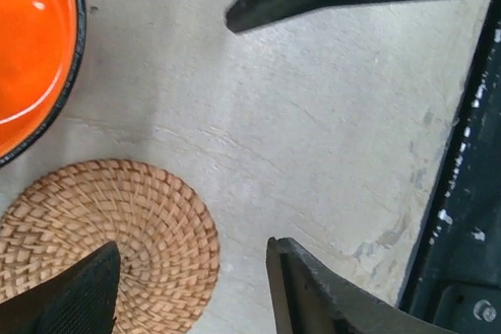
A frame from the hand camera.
Ignoring left-right and up-down, how far ahead of the fingers along the gripper's pointing direction is the cork coaster at <99, 202>? Tell me briefly.
The cork coaster at <99, 202> is 45 millimetres ahead.
What is the lateral distance, with direction, from the gripper tips to the cork coaster at <99, 202>? Tell me briefly.
Estimate: 50 millimetres to the left.
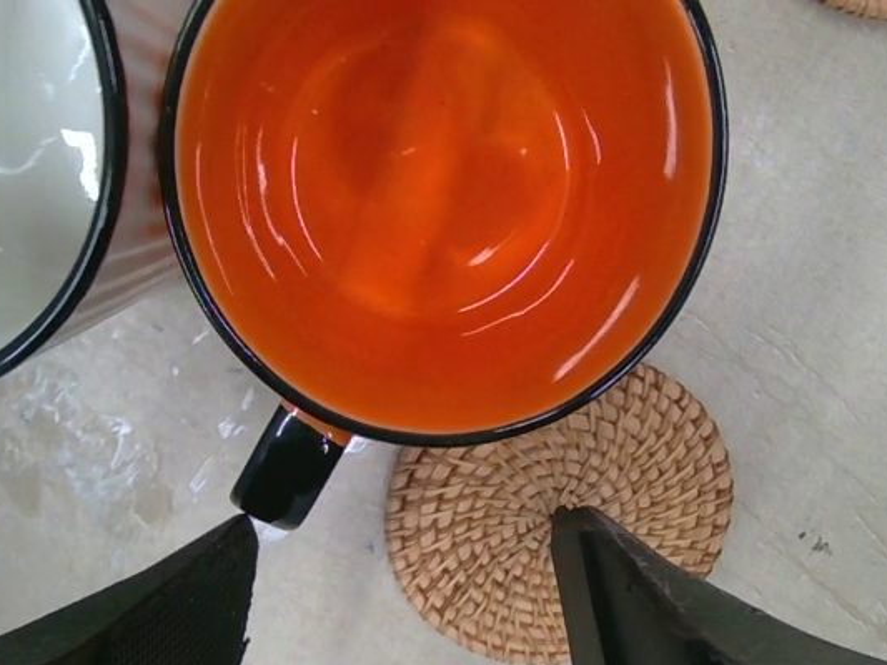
Ignoring left-right and up-down, how far ahead of the fingers along the gripper's pointing direction is the cork coaster at <628, 458>? Tell me briefly.
The cork coaster at <628, 458> is 51 millimetres ahead.
What is the lateral distance, with direction, from the gripper tips to the cork coaster at <628, 458>? Tell me briefly.
Estimate: 59 millimetres to the right.
